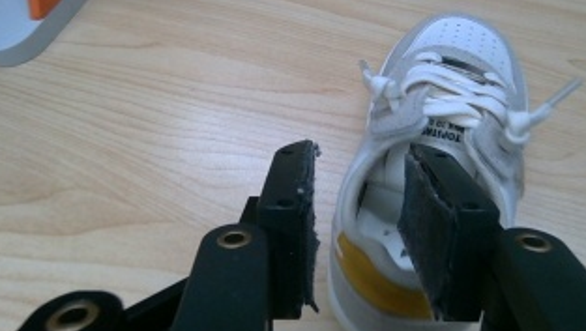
[request] Depth-wise, which is further back, the point at (165, 281) or the point at (420, 217)?
[reply] point at (165, 281)
[request] Tell me the distance from the camera to the point at (133, 118). In centimeters, please.
[reply] 22.4
[request] ok so the point at (221, 221) and the point at (547, 247), which one is further away from the camera in this shot
[reply] point at (221, 221)
[request] Less than 40 cm from the camera: is that where the point at (553, 184) is? (Y/N)
[reply] Y.
[request] Distance of the point at (339, 19) from the lens? In centimeters, please.
[reply] 24.3
[request] Estimate the true distance between the point at (547, 247) and the point at (221, 221). In centimeters, please.
[reply] 14.8
